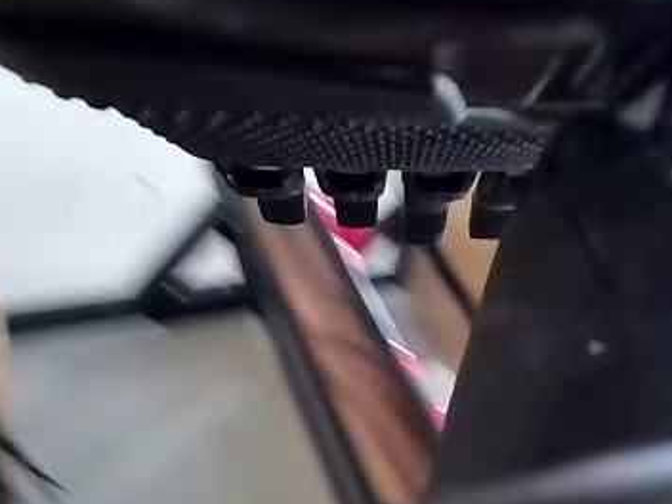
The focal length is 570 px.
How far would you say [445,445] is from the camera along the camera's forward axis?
0.070 meters

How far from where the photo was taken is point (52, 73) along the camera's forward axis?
0.060 metres

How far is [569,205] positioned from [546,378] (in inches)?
0.73

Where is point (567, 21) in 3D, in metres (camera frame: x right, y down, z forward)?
(0.019, -0.019, 0.047)

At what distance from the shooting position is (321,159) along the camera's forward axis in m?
0.077

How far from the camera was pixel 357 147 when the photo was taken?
70 millimetres

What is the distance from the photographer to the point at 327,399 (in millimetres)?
492

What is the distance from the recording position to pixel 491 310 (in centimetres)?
6.7

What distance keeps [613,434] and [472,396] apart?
0.018 metres

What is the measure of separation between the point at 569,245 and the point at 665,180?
0.42 inches

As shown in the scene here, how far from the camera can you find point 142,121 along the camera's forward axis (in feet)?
0.221

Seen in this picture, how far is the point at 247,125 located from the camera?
2.57 inches

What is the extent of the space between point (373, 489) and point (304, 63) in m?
0.436

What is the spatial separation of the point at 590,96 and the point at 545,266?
0.057 feet

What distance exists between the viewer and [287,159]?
3.06 inches

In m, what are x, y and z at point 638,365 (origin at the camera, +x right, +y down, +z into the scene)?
(0.029, 0.011, 0.051)

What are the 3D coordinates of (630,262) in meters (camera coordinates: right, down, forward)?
(0.029, 0.001, 0.053)
